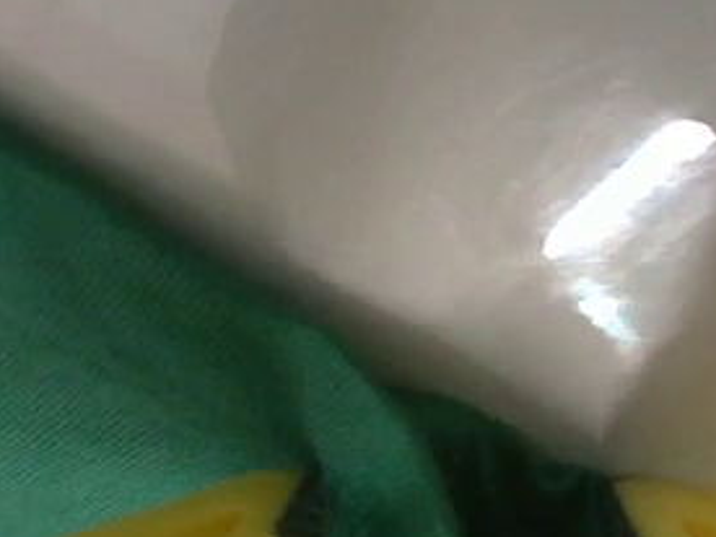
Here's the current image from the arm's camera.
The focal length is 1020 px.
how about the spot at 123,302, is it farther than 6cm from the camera Yes
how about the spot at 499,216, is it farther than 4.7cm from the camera Yes
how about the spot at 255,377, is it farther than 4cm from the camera Yes
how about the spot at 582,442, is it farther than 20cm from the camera No
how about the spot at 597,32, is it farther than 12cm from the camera No
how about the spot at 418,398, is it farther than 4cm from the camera Yes
